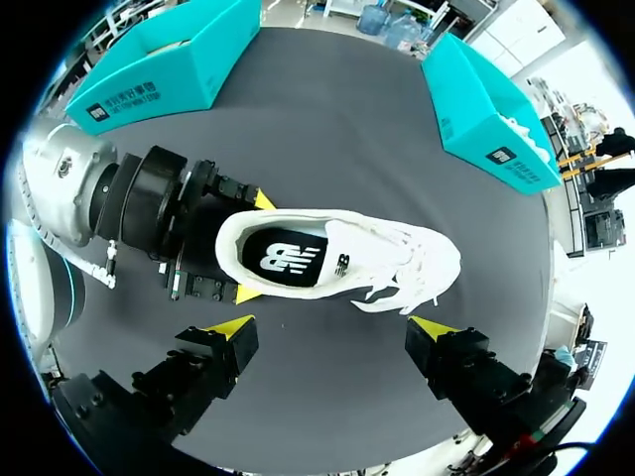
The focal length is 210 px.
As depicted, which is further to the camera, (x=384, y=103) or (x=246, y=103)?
(x=384, y=103)

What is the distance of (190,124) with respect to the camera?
229 millimetres

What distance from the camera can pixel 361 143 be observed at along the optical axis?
284 millimetres

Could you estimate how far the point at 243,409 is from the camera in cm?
21.0

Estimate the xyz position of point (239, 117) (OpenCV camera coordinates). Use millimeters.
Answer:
(-140, -189, 247)

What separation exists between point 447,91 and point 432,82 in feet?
0.254

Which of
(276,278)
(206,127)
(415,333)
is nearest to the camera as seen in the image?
(415,333)

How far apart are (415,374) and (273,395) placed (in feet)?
0.723

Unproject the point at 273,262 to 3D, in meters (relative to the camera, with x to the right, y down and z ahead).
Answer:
(-0.061, 0.019, 0.207)

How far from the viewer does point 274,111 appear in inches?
10.22

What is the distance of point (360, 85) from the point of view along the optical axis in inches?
11.76

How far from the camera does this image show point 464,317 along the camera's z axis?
0.988 ft

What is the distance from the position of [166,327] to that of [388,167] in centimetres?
39.7

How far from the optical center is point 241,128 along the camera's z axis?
247 mm

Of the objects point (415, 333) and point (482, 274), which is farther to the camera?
point (482, 274)

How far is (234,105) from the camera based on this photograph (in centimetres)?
24.7

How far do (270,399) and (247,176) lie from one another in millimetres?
306

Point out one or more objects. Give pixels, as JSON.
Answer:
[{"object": "shoe", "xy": [337, 263]}]
